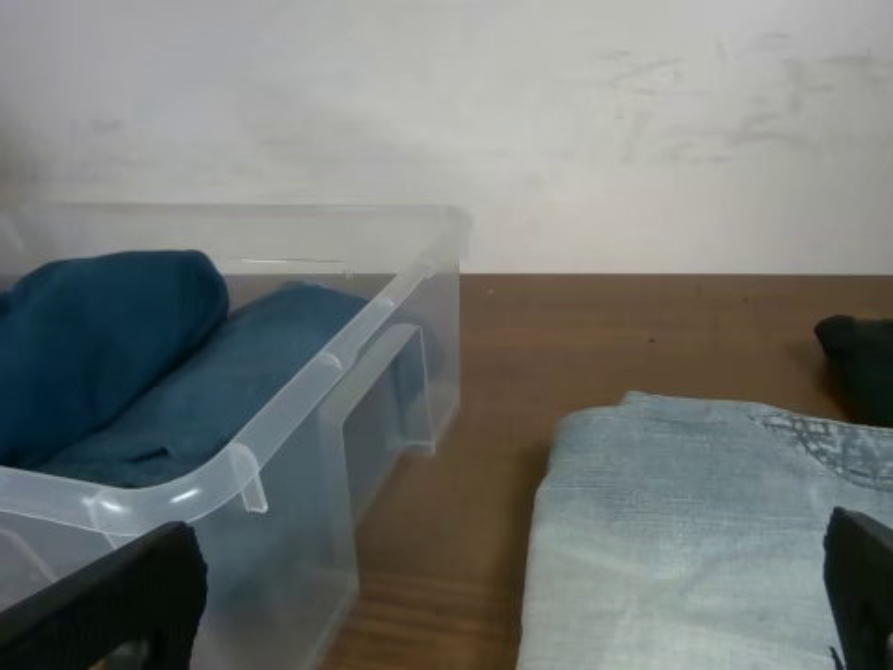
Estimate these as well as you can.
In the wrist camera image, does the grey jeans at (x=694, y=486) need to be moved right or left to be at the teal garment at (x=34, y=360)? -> left
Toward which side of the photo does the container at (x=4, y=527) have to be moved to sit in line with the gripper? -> right
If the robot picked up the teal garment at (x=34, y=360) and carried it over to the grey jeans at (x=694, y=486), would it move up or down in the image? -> down
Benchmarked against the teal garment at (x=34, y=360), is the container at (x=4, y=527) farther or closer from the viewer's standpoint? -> closer
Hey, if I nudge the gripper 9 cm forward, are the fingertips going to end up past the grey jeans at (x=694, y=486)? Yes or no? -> No.
